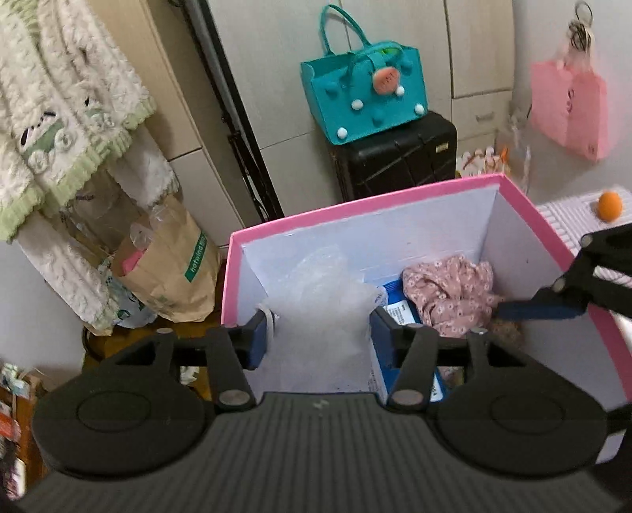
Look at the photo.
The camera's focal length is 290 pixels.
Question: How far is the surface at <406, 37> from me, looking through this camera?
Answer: The surface at <406, 37> sits about 0.706 metres away.

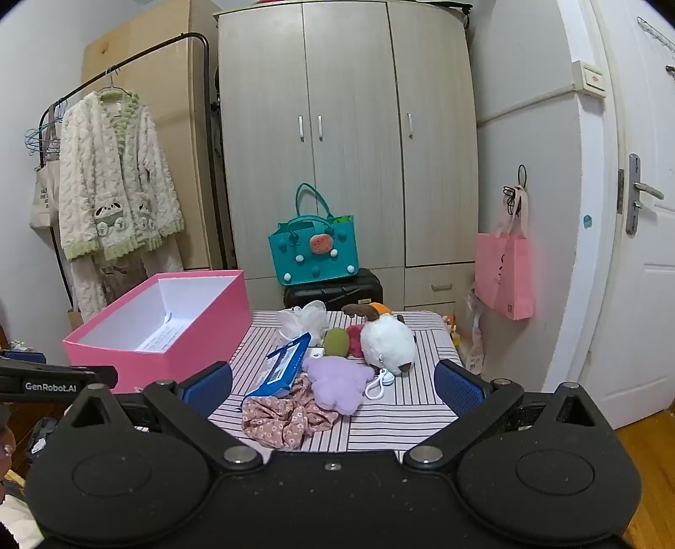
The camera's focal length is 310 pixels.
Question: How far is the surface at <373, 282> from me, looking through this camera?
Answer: The surface at <373, 282> sits about 1.136 metres away.

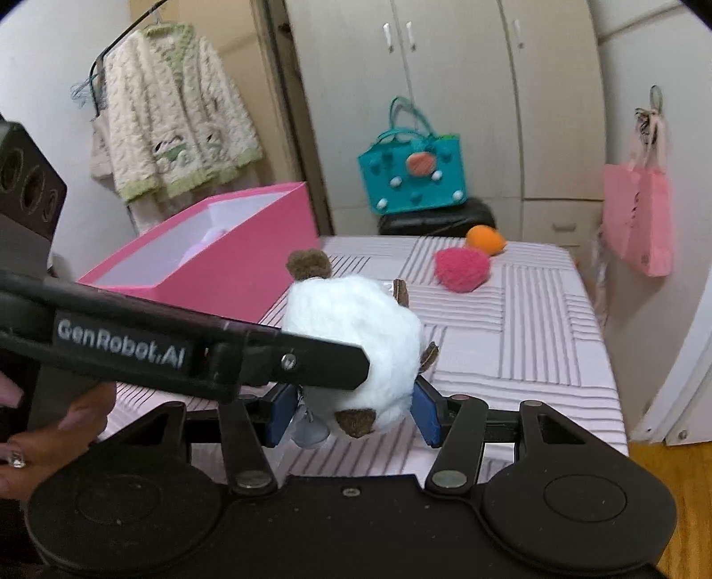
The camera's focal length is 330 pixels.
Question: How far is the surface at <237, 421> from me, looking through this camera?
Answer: The surface at <237, 421> sits about 0.084 metres away.

